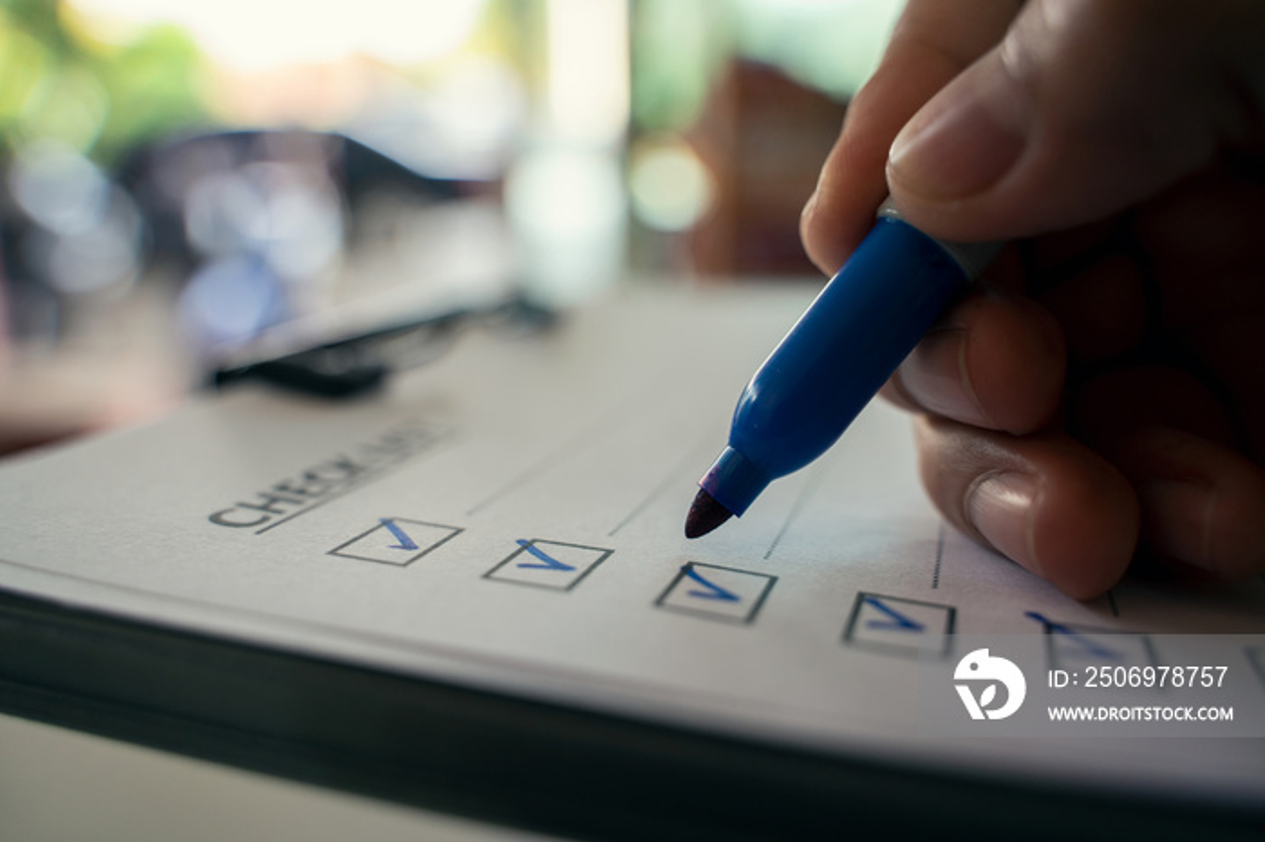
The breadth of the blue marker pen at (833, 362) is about 1.1 cm.
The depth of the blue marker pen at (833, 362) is 11.3 cm.
